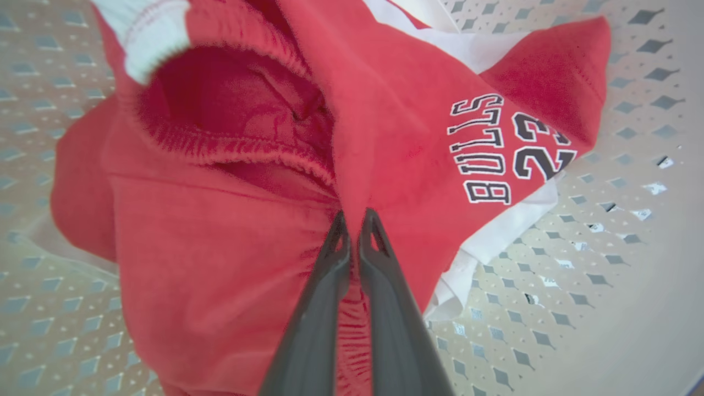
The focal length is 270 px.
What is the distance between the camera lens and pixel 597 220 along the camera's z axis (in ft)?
0.410

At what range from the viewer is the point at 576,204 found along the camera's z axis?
13.4 centimetres

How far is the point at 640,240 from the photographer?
4.25 inches

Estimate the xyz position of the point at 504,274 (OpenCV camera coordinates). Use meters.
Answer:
(0.083, 0.036, 0.144)

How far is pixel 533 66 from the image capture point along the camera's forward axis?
131 millimetres

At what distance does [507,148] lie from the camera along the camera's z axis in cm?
12.9

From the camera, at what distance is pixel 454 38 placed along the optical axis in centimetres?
15.6

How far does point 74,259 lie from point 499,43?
27.2 centimetres

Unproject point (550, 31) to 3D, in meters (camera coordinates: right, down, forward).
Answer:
(0.092, -0.083, 0.118)

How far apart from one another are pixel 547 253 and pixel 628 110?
74 millimetres

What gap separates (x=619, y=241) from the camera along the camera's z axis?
0.376ft

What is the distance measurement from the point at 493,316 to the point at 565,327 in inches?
1.26

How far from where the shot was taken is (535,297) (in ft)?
0.416

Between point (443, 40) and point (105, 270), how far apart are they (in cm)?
25.4

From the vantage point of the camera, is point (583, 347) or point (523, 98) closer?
point (583, 347)

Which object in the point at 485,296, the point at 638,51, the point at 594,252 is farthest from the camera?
the point at 485,296

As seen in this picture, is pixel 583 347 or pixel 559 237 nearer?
pixel 583 347

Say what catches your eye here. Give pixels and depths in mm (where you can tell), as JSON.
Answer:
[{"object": "perforated basket floor", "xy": [605, 247], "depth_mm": 118}, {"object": "red clothing", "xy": [219, 275]}]
